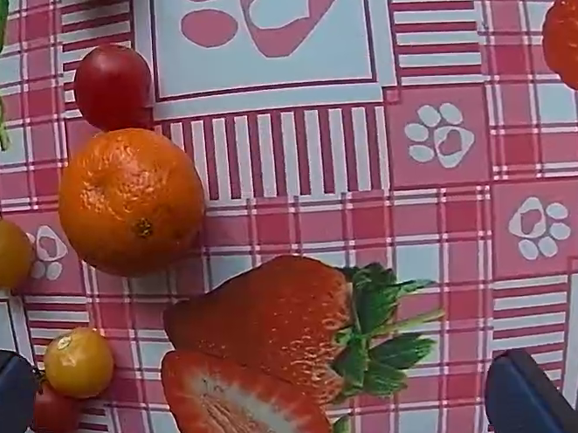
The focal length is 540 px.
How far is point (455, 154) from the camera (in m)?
0.145
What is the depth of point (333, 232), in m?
0.151
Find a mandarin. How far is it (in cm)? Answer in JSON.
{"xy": [127, 192], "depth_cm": 12.7}
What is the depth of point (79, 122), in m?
0.162
